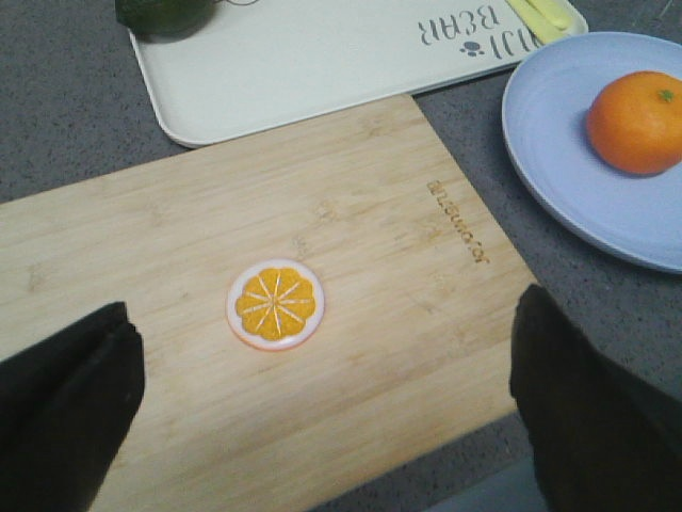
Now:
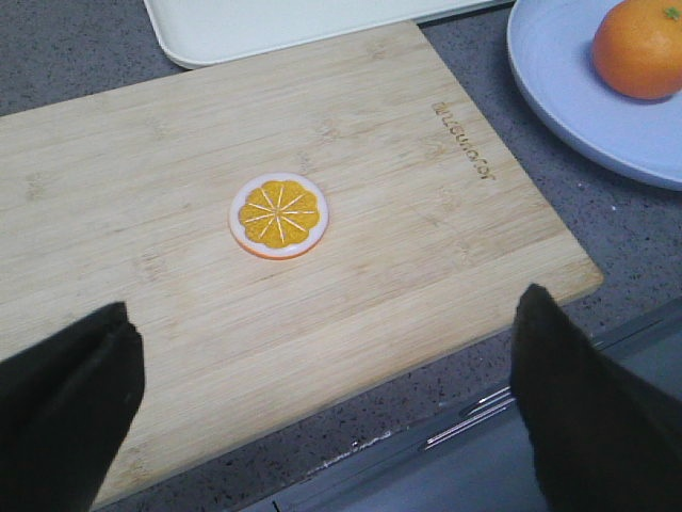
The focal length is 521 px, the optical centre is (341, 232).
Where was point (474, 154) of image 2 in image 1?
[469, 235]
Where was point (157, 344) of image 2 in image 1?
[155, 443]
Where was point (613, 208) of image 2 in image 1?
[606, 287]
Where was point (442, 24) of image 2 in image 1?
[438, 92]
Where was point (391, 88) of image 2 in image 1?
[386, 165]
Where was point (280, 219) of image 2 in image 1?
[277, 308]
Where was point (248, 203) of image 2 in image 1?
[246, 292]
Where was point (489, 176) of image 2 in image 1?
[483, 259]
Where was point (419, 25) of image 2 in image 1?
[415, 96]
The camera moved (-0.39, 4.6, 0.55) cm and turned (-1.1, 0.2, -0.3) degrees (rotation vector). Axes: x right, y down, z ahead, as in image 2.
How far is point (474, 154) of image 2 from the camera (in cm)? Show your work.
Same point in image 1: (469, 235)
Lens distortion: small
Corrected for the turn = (469, 235) rotated by (1.1, -0.2, 0.3) degrees = (467, 226)
Disparity in y = 226 - 154 = 72 px
Pixels from centre = 226 - 232 = -6 px
Depth = (focal length * move down - pixels from centre * move ahead) / disparity = (521 * 4.6 - (-6) * 0.55) / 72 = (2396.6 - (-3.3)) / 72 = 2399.9 / 72 = 33.3 cm
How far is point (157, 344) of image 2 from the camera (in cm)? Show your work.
Same point in image 1: (155, 443)
Lens distortion: small
Corrected for the turn = (155, 443) rotated by (1.1, -0.2, 0.3) degrees = (153, 431)
Disparity in y = 431 - 344 = 87 px
Pixels from centre = 431 - 232 = 199 px
Depth = (focal length * move down - pixels from centre * move ahead) / disparity = (521 * 4.6 - 199 * 0.55) / 87 = (2396.6 - 109.45) / 87 = 2287.15 / 87 = 26.3 cm
